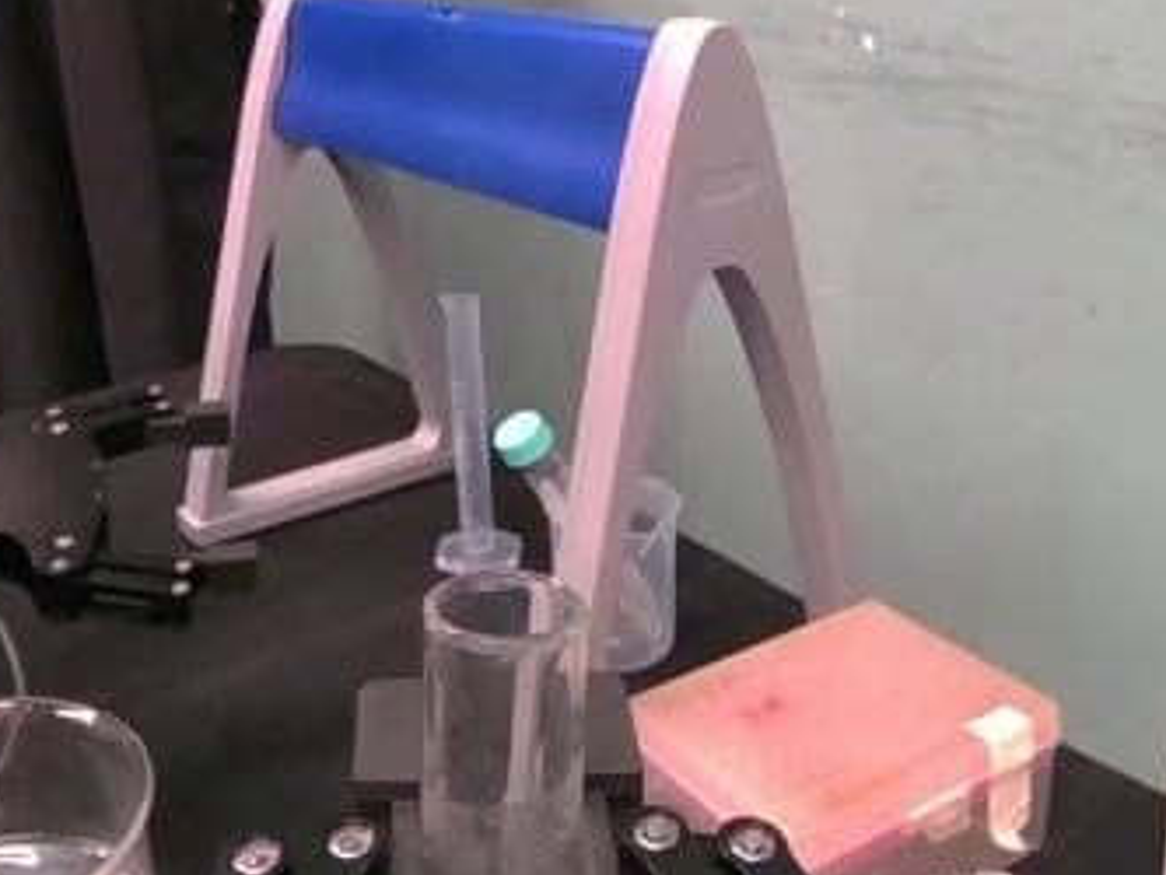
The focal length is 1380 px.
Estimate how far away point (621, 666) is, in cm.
56.7
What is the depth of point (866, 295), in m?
0.894
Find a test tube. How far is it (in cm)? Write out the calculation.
Position in the image: (484, 824)
Opposite edges: (425, 784), (579, 787)
Size in the image = sqrt((579 - 425)**2 + (787 - 784)**2) = 154 px
Real size ~ 1.6 cm
Distance = focal length * real size / size in the image = 1380 * 1.6 / 154 = 14.3 cm
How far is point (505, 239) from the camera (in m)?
1.225
